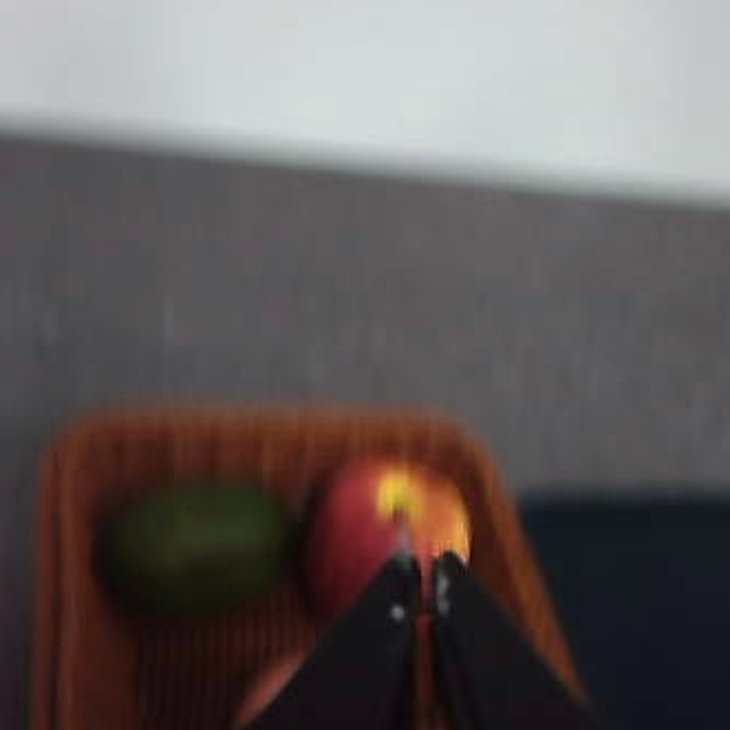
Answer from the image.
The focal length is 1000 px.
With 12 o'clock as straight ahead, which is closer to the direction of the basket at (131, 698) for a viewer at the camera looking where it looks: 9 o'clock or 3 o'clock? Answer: 9 o'clock.
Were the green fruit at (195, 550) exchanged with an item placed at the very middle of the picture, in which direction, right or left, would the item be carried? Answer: Left.
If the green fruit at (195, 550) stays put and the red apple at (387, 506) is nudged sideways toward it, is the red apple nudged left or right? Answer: Left.
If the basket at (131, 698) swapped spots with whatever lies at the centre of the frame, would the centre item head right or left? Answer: Left.
